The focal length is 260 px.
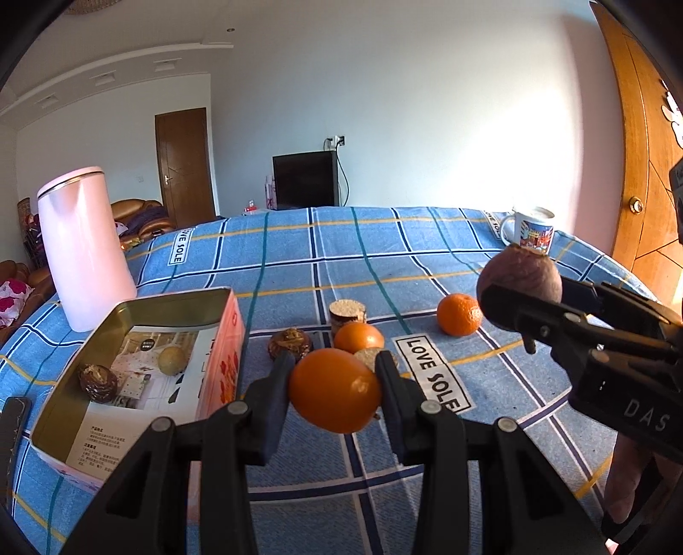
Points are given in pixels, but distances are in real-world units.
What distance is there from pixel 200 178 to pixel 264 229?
419.5 centimetres

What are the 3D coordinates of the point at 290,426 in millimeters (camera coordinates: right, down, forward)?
(-29, 89, 156)

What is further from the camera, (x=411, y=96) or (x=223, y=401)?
(x=411, y=96)

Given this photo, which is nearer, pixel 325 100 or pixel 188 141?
pixel 325 100

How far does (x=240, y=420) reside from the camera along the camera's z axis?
7.0 cm

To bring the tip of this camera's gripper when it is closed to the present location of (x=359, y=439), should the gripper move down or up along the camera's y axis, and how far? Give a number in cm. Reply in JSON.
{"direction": "down", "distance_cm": 5.8}

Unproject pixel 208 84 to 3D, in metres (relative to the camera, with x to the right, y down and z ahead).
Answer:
(-2.067, -3.438, 2.909)

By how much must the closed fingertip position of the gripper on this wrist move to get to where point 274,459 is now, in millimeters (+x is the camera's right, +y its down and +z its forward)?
(-36, 68, 4)

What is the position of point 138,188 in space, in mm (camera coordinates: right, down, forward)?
(-2934, -1567, 2883)

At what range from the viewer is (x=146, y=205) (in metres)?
2.770

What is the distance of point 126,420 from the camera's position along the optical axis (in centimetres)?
14.0

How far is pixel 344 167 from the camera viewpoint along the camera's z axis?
166.3 centimetres

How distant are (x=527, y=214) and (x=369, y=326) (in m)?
0.399

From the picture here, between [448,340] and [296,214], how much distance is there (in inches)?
13.18

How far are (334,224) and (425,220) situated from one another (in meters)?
0.171

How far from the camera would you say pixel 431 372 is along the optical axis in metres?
0.193

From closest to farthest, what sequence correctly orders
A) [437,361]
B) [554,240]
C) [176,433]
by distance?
1. [176,433]
2. [437,361]
3. [554,240]

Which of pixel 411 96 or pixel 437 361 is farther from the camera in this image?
pixel 411 96

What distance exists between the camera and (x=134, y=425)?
0.137m

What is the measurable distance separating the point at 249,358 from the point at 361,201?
161.3 centimetres

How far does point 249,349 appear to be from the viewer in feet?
0.747

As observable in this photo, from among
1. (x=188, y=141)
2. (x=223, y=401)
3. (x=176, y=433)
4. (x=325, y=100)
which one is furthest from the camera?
(x=188, y=141)

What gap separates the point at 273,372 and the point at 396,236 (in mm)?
378

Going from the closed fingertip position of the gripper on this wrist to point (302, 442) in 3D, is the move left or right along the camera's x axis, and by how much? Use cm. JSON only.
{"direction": "left", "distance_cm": 2.0}

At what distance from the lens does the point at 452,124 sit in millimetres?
1017

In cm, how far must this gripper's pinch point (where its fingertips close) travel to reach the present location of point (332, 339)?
10.7

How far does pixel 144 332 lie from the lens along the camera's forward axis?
0.234 meters
